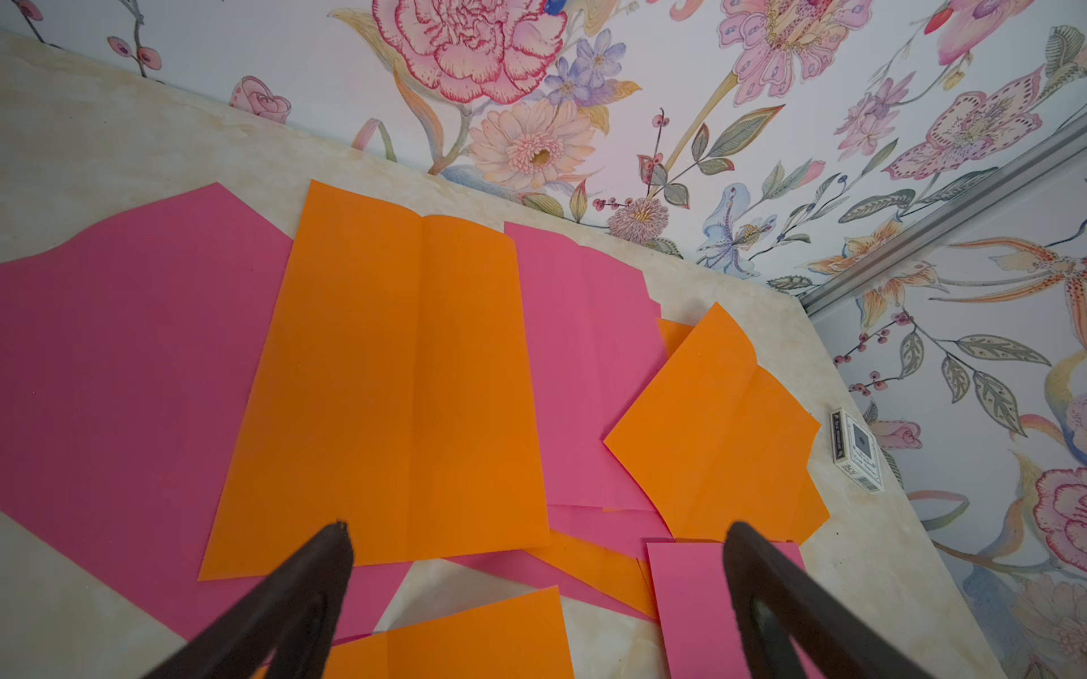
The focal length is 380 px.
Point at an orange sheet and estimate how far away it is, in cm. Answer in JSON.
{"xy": [386, 437], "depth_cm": 27.4}
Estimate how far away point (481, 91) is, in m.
0.38
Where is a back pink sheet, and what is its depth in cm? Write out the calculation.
Pixel: (137, 312)
Opposite edges: (113, 588), (150, 205)
Span in pixels = √((150 - 113)² + (588 - 205)²) = 385 px
Physical span ≈ 23.7 cm
Distance from the camera = focal length · physical span / span in pixels = 380 · 23.7 / 385 = 23.4 cm
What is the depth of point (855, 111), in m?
0.45
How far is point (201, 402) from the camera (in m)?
0.24
